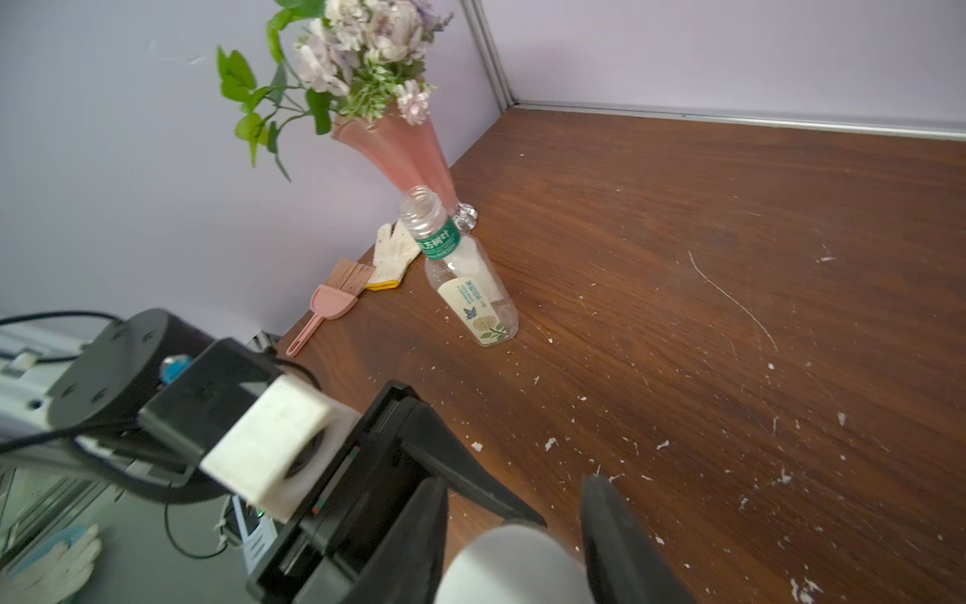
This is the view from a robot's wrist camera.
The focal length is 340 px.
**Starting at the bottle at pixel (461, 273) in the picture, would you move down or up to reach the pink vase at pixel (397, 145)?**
up

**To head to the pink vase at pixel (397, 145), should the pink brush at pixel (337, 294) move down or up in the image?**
up

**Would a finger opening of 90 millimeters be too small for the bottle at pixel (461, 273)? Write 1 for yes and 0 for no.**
0

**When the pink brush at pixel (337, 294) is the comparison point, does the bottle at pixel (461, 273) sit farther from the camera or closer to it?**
closer

